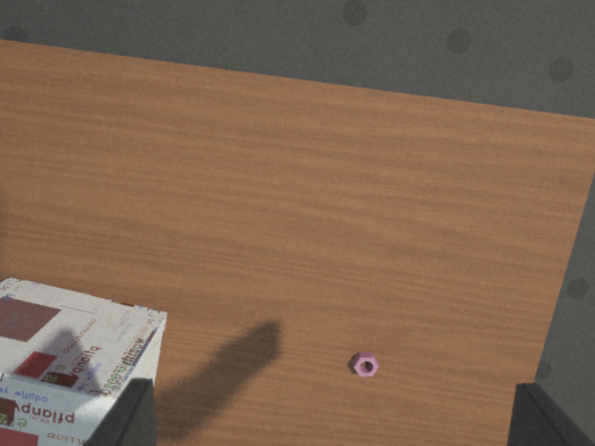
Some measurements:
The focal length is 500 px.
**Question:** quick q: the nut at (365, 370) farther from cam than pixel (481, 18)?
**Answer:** Yep.

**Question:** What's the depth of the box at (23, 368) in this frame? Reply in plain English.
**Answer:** 16.6 cm.

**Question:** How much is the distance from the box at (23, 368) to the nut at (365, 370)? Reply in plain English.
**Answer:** I get 14.0 cm.

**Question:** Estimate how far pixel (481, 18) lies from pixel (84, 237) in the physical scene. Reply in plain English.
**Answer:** 18.7 cm

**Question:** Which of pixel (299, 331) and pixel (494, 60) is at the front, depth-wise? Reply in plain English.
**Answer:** Pixel (494, 60) sits closer.

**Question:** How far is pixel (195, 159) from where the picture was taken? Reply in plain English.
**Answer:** Somewhere near 20.8 cm.

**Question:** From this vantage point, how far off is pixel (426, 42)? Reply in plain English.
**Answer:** That's 19.6 cm.

